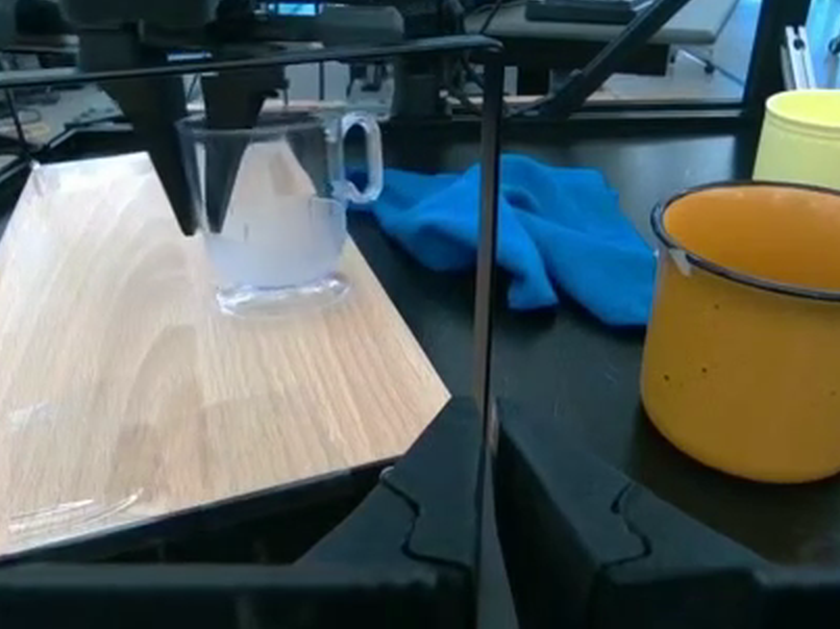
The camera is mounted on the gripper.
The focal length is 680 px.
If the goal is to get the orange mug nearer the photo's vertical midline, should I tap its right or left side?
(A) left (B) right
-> B
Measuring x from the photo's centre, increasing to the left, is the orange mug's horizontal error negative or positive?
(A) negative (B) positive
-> A
